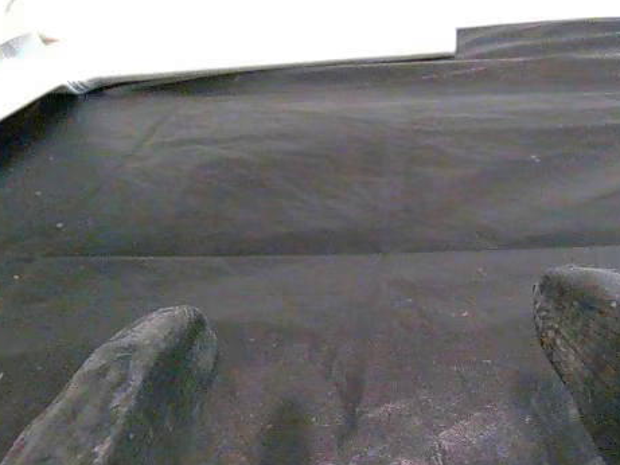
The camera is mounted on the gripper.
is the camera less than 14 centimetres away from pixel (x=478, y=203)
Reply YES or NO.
NO
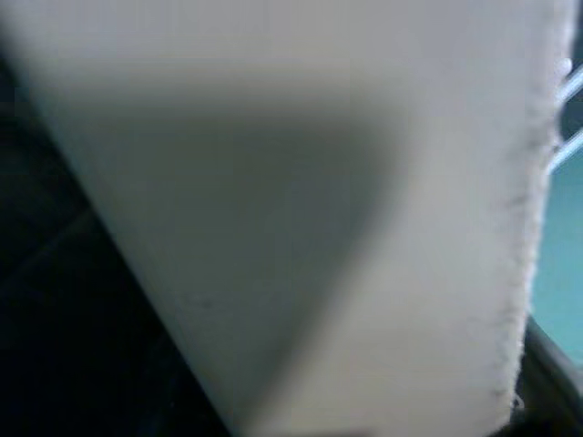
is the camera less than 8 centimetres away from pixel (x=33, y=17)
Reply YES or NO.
YES
